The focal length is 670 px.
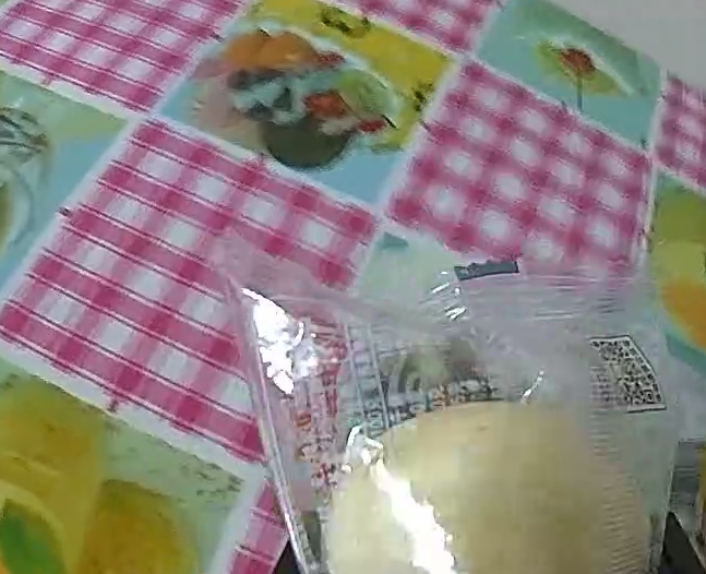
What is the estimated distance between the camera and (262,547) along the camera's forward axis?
219mm

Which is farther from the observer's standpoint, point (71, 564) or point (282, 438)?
point (71, 564)

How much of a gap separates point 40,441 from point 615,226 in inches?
11.17

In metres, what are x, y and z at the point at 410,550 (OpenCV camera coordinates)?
(0.007, 0.036, 0.086)

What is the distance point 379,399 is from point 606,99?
34.3 centimetres

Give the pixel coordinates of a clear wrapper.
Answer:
(476, 547)

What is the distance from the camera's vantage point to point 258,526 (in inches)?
8.75

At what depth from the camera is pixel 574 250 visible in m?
0.31

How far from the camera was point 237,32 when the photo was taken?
13.33 inches

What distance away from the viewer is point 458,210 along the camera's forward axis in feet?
1.02

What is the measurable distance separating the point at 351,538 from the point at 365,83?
284 millimetres

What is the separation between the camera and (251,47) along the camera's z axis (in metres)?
0.34

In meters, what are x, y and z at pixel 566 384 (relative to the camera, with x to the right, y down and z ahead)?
(0.032, 0.014, 0.095)

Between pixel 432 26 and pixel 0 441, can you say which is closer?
pixel 0 441

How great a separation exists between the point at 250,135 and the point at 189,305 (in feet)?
0.30

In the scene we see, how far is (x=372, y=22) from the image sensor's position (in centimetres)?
35.9

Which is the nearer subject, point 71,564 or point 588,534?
point 588,534

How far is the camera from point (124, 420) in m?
0.23
